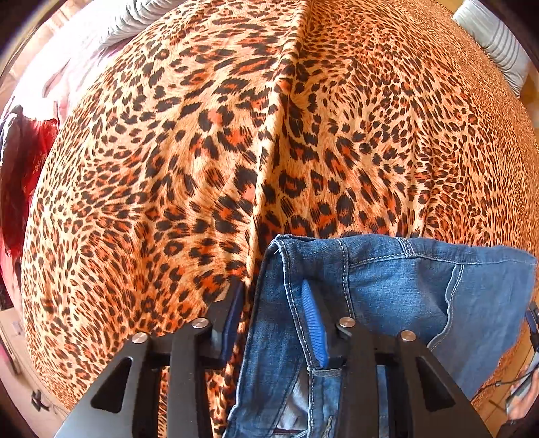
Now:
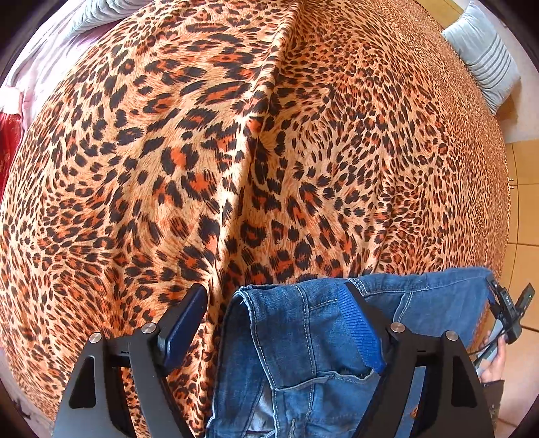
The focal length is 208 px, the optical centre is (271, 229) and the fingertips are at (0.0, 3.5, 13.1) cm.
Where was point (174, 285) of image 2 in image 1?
[207, 238]
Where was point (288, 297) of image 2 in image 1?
[327, 251]
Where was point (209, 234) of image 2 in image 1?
[245, 184]
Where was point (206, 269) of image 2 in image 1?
[242, 219]
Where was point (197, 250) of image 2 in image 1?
[232, 200]
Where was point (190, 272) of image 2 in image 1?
[224, 223]
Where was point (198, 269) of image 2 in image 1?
[233, 220]
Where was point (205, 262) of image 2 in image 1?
[241, 213]
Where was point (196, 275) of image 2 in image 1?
[231, 227]
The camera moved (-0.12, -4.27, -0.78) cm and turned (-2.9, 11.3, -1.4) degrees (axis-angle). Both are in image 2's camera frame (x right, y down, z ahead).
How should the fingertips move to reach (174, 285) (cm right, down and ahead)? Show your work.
In image 1: (207, 238)
Lens distortion: too large to triangulate
Depth ≈ 13.6 cm
Right of the camera ≈ -7.0 cm
Down from the camera ≈ 4.1 cm
Offset = (right, down, depth) - fingertips = (-7.0, 4.1, 13.6) - (0.0, 3.5, 13.1) = (-7.0, 0.6, 0.5) cm
Between the fingers? no
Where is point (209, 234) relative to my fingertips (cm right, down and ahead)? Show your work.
In image 1: (245, 184)
Lens distortion: small
Corrected for the turn = (245, 184) rotated by (2.9, -11.3, 1.4) degrees = (202, 169)
Shift in y = 169 - 234 = -65 px
Pixels from centre = 169 - 229 = -60 px
Depth = (focal length · move down - pixels from centre · move ahead) / shift = (208 · (-4.27) - (-60) · (-0.78)) / (-65) = (-888.16 - 46.8) / (-65) = -934.96 / (-65) = 14.4 cm
Right of the camera = (x - centre x) · depth / focal length = (209 - 271) · 14.4 / 208 = -4.3 cm
Down from the camera = (y - centre y) · depth / focal length = (234 - 229) · 14.4 / 208 = 0.3 cm
Offset = (right, down, depth) - fingertips = (-4.3, 0.3, 14.4) - (0.0, 3.5, 13.1) = (-4.3, -3.2, 1.3) cm
Between the fingers? no
